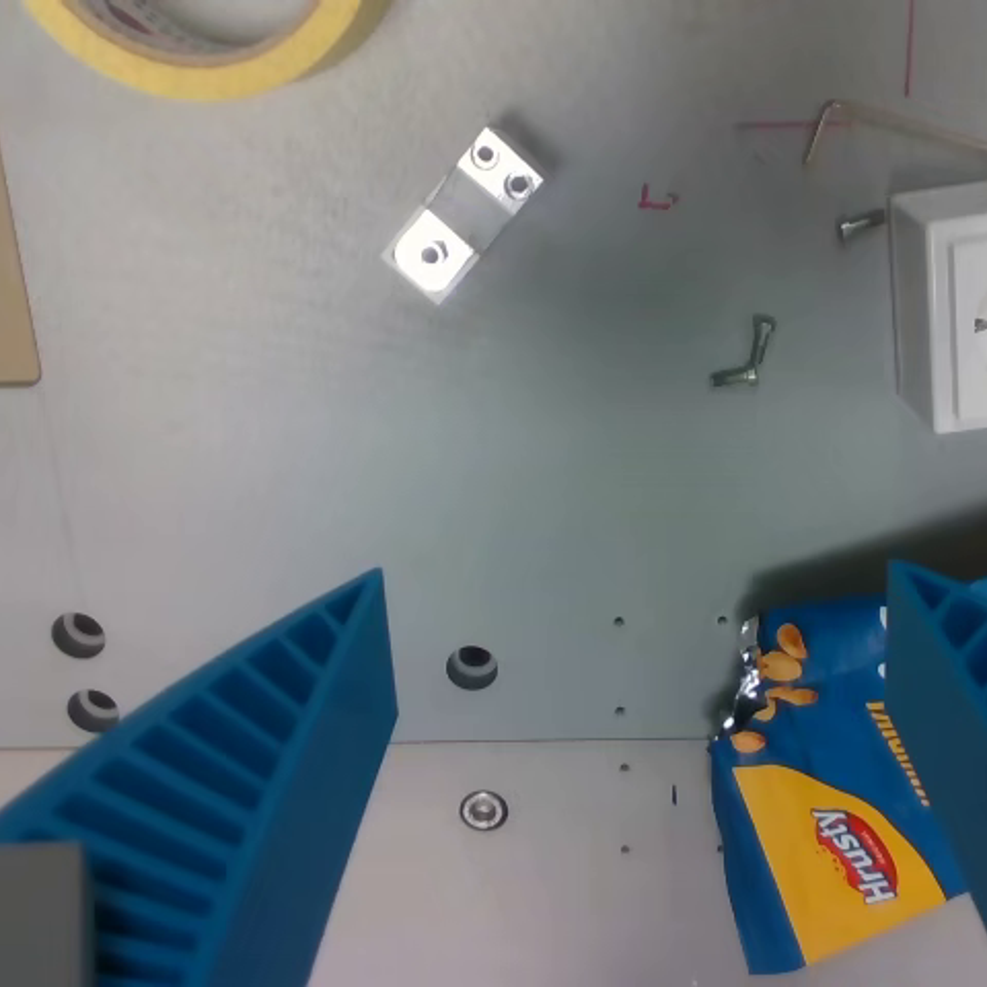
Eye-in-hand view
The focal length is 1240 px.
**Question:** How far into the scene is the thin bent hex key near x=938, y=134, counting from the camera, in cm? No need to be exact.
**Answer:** 37

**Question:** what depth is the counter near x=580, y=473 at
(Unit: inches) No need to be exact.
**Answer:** 16

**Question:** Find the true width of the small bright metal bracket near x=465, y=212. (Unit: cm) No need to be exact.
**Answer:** 2

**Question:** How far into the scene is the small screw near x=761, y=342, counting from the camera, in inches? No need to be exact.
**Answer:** 15

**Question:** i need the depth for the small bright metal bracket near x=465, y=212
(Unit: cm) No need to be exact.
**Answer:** 36

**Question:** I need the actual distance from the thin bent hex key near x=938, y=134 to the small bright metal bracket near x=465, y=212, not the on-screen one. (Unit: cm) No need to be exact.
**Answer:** 14

